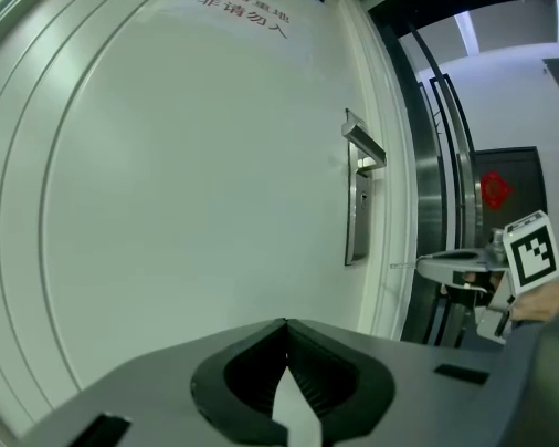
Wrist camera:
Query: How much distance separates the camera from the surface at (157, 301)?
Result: I'd say 0.146 m.
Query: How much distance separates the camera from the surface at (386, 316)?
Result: I'd say 0.326 m.
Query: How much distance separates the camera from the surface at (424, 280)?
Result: I'd say 0.439 m.
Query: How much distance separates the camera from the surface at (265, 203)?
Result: I'd say 0.216 m.
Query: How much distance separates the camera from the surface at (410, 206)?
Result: I'd say 0.361 m.
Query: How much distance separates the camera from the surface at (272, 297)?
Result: I'd say 0.217 m.
